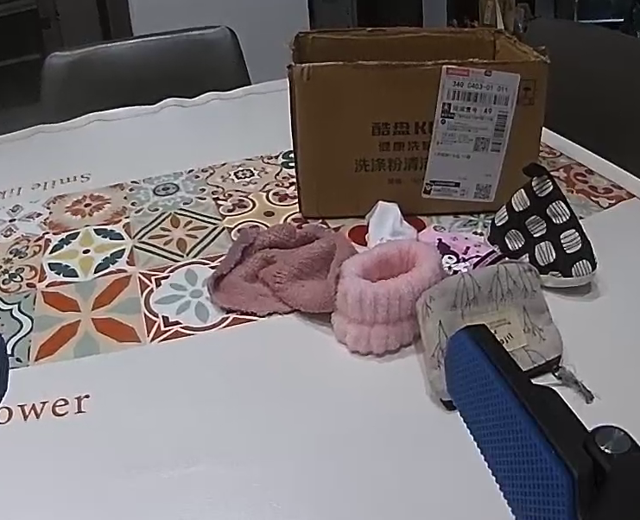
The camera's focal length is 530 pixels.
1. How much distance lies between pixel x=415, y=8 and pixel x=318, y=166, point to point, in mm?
2898 mm
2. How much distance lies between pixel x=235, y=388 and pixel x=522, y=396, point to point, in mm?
266 mm
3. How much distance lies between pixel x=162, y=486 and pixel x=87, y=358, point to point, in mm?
126 mm
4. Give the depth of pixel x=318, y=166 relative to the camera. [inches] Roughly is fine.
18 in
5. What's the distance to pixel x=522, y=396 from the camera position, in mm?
90 mm
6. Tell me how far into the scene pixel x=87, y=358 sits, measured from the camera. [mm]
350 mm
